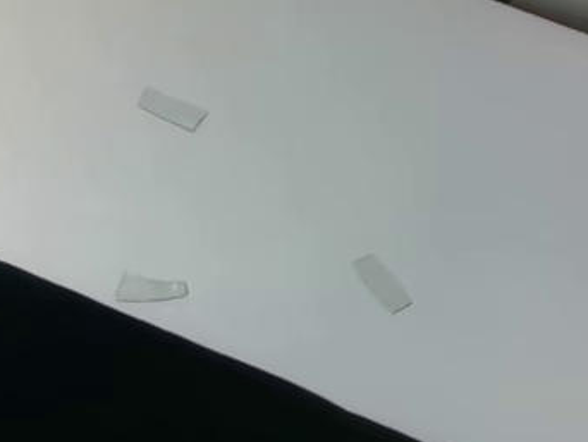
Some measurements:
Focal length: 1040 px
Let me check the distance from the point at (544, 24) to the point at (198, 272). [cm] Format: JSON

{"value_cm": 21.5}

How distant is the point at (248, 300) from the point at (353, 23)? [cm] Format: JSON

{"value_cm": 15.3}

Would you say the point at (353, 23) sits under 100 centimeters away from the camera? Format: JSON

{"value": true}

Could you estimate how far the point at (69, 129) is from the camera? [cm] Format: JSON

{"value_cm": 49.8}

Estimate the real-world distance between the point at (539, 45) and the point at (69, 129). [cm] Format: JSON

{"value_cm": 23.4}

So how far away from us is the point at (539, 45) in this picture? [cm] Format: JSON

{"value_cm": 52.7}

